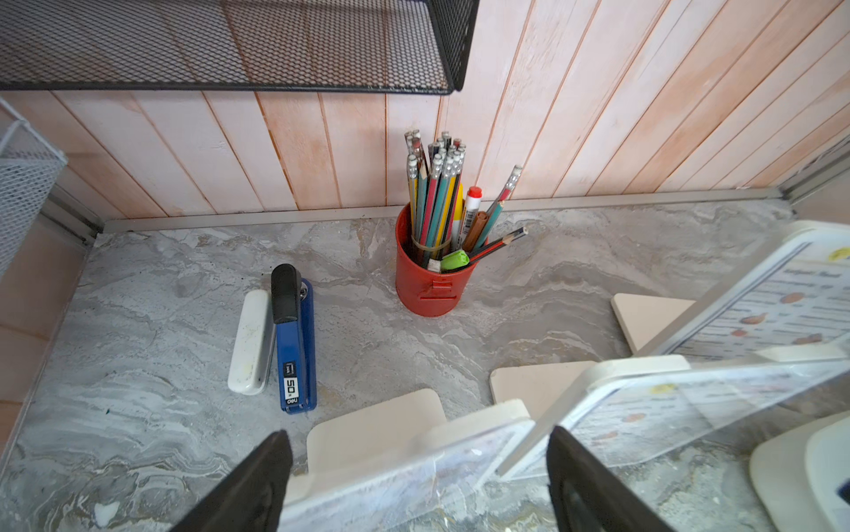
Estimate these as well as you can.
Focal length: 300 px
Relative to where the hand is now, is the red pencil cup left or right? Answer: Right
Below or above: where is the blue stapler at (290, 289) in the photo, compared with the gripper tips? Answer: Above
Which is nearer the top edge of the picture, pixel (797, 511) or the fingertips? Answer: The fingertips
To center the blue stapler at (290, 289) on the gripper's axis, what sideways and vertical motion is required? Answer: Left: 13.7 cm, down: 7.3 cm
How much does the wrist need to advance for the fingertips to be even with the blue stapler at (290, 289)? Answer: About 21.7 cm
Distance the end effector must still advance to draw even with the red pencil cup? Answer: About 20.7 cm
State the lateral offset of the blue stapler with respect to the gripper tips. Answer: Left: 13.7 cm
